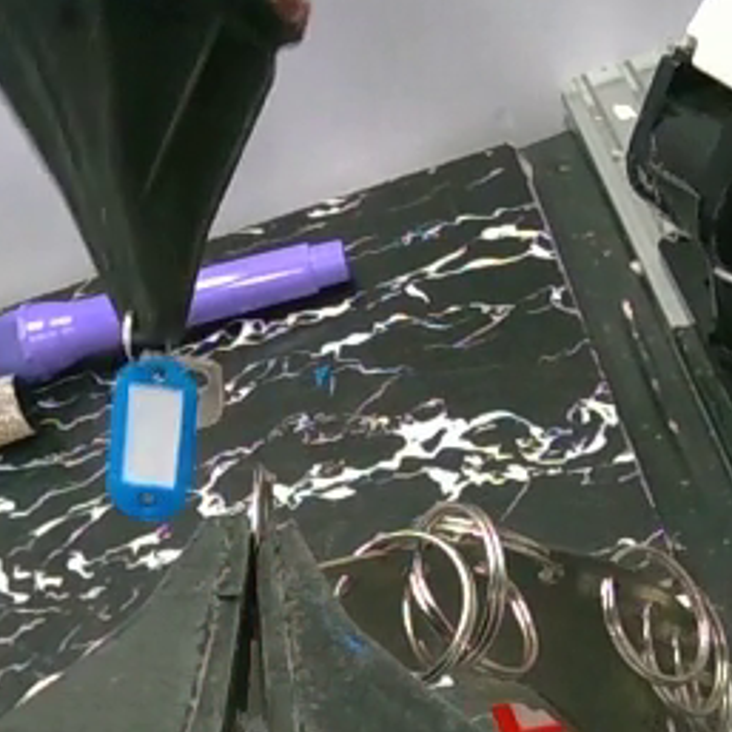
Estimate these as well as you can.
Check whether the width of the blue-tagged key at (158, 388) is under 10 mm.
no
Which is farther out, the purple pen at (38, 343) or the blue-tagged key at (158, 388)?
the purple pen
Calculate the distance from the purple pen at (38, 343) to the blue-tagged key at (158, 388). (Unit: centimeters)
43.3 cm
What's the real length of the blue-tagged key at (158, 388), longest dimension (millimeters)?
40 mm
